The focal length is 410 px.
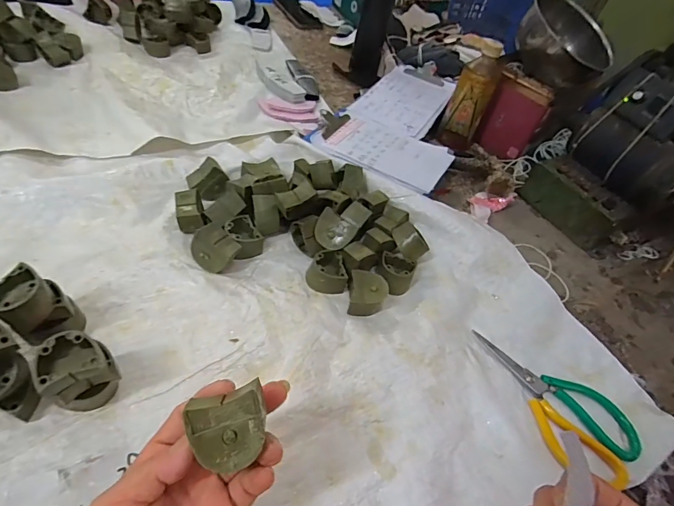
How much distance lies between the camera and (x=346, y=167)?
582 millimetres

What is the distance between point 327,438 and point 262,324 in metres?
0.131

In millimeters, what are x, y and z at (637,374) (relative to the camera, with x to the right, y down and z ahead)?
(362, 146, 496)

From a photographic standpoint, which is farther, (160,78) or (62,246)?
(160,78)

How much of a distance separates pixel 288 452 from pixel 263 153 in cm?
41.9

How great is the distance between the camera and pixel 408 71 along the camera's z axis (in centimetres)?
84.5

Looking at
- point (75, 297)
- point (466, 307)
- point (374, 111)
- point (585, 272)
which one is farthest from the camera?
point (374, 111)

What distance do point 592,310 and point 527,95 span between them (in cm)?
36.9

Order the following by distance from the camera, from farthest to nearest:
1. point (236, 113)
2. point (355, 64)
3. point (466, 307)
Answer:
point (355, 64)
point (236, 113)
point (466, 307)

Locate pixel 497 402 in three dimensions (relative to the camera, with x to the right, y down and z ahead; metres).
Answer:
(0.169, 0.158, 0.435)

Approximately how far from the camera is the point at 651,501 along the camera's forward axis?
1.081 meters

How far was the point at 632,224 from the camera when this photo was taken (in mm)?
611

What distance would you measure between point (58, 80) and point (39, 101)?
7.0cm

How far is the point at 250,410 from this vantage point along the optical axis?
0.244 m

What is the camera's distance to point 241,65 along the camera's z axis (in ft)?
2.665

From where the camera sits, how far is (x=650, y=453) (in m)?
0.417

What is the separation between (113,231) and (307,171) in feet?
0.833

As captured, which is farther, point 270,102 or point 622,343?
point 270,102

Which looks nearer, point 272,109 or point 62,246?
point 62,246

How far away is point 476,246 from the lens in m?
0.555

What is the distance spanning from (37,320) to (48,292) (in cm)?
2.6

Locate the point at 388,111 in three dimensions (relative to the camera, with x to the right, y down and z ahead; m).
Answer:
(0.097, -0.266, 0.773)

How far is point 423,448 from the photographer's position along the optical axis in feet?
1.272
